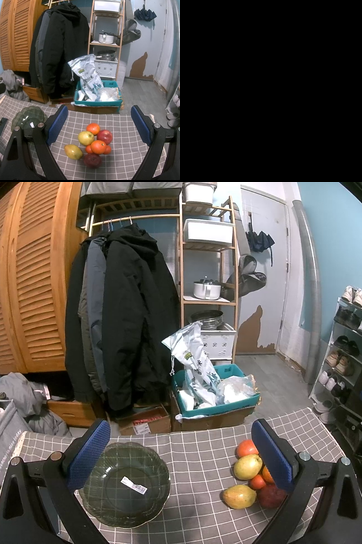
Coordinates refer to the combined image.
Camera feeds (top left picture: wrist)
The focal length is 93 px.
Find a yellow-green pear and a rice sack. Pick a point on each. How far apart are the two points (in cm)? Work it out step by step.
Yellow-green pear: at (86, 137), depth ≈ 32.2 cm
Rice sack: at (87, 76), depth ≈ 71.0 cm
Difference in the image plane ≈ 26.9 cm
Depth difference = 71.0 - 32.2 = 38.8 cm
Straight-line distance = √(difference in the image plane² + depth difference²) = √(26.9² + 38.8²) = 47.2 cm
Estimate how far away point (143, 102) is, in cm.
119.4
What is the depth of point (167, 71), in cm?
138.7
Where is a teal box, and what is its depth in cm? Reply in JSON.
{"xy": [98, 103], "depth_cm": 63.9}
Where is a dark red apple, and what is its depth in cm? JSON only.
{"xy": [92, 160], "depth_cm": 24.8}
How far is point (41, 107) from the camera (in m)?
0.484
